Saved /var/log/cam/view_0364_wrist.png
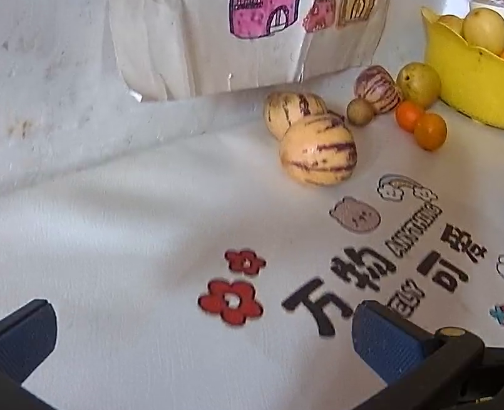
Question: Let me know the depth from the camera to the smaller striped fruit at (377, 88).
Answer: 44.5 centimeters.

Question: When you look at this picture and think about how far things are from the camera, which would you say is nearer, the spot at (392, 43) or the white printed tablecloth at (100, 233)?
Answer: The white printed tablecloth at (100, 233).

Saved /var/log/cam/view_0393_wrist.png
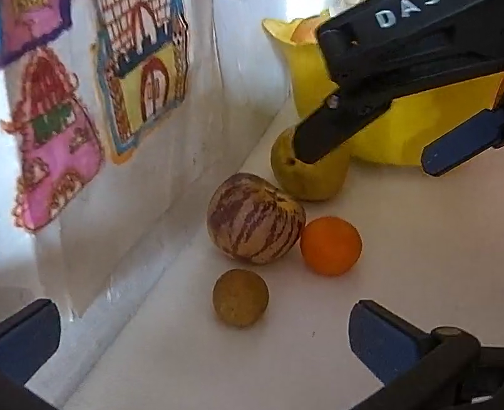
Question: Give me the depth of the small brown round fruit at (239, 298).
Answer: 21.0 centimeters.

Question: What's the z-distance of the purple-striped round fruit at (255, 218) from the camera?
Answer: 23.6 centimeters.

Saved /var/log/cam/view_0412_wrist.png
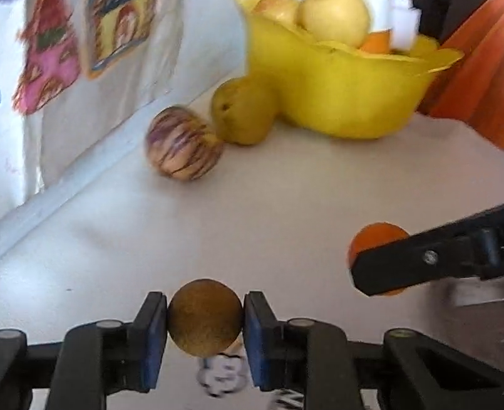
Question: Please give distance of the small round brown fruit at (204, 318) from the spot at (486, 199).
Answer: 34.9 centimeters.

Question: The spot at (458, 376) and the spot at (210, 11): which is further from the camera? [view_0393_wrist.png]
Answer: The spot at (210, 11).

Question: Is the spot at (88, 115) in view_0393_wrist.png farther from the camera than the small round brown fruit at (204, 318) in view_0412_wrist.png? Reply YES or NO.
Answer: YES.

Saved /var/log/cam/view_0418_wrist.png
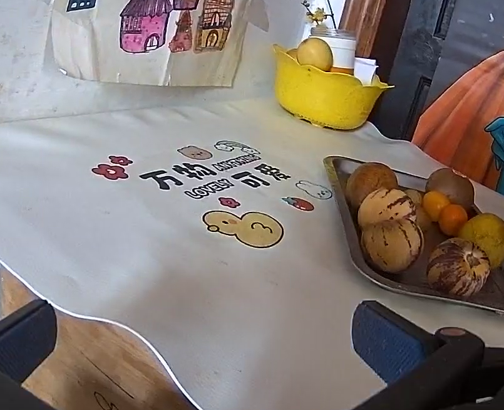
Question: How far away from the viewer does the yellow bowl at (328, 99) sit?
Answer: 71.5 centimeters.

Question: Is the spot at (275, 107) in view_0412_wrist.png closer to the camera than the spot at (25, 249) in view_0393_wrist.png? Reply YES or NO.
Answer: NO.

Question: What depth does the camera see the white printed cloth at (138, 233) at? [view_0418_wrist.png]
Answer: 31.2 centimeters.

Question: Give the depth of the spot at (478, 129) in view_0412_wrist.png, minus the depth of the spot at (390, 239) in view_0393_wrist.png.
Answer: 47.9 centimeters.

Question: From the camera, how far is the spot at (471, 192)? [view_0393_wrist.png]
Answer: 32.3 centimeters.

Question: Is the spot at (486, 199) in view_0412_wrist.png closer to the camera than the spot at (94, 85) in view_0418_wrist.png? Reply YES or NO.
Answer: YES.

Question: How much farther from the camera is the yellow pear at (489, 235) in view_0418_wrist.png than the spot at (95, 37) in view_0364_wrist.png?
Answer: 16.3 centimeters.

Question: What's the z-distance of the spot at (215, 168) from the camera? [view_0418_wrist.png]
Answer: 46.7 centimeters.

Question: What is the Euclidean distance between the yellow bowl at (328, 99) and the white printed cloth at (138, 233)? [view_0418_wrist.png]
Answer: 48.7 centimeters.

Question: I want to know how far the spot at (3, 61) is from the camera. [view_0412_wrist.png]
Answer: 16.5 centimeters.

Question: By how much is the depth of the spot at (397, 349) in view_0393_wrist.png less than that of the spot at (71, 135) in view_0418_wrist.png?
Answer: 31.9 centimeters.

